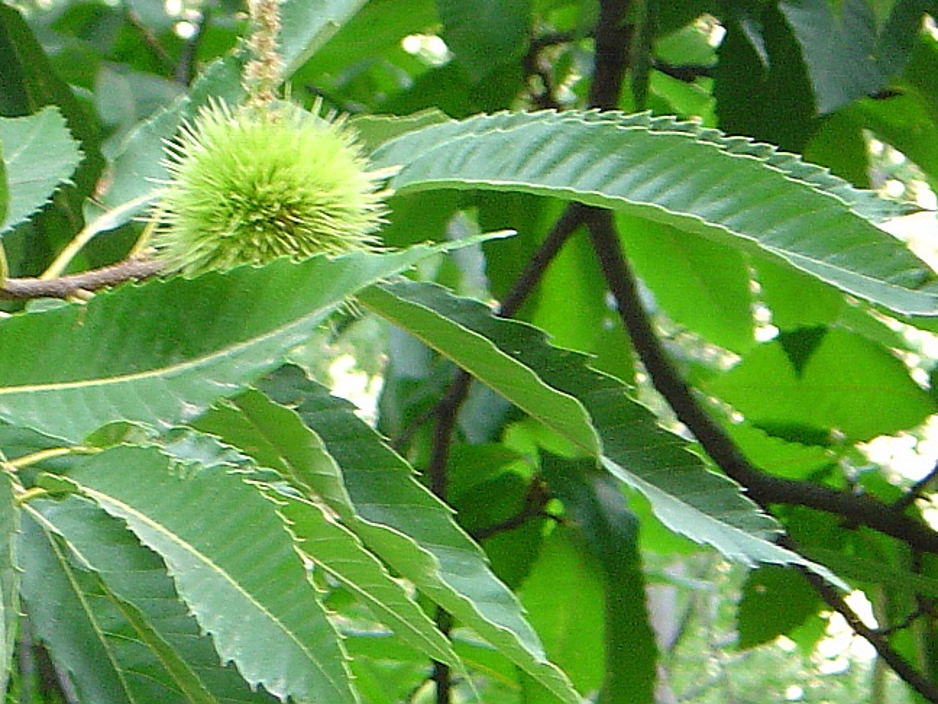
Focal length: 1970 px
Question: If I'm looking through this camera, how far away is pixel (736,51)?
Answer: The depth is 0.736 metres.

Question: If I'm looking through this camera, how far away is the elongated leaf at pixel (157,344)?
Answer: The depth is 0.459 metres.

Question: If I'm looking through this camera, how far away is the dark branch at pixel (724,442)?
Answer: The depth is 0.810 metres.

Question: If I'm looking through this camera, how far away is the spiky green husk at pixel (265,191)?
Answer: The depth is 0.527 metres.

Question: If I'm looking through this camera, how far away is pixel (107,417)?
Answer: The depth is 0.457 metres.

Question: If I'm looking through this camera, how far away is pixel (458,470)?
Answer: The depth is 0.859 metres.

